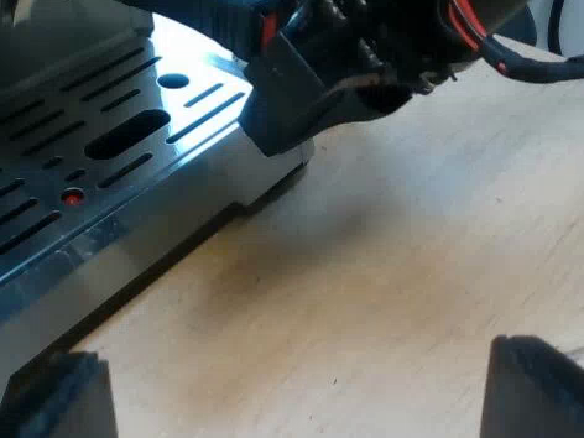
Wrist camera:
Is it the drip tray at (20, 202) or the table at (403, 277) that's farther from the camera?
My answer is the table.
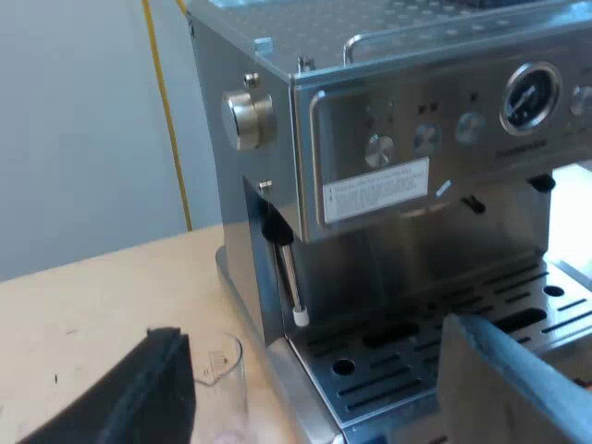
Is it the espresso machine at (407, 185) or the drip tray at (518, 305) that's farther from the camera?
My answer is the drip tray.
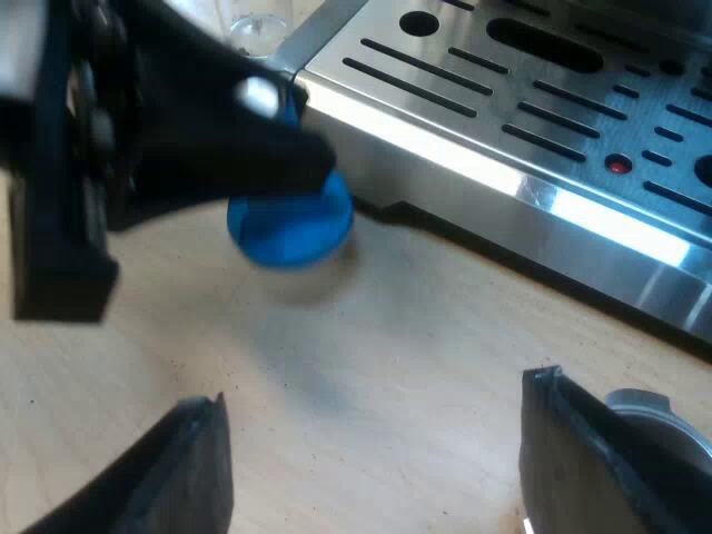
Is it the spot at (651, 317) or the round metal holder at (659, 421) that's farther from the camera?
My answer is the spot at (651, 317).
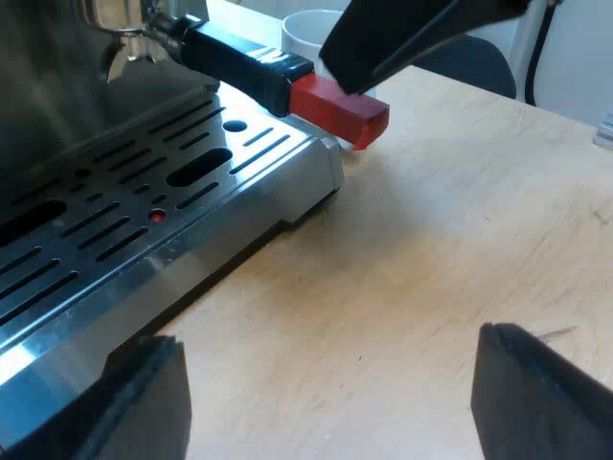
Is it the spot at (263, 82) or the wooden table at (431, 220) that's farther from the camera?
My answer is the wooden table at (431, 220).
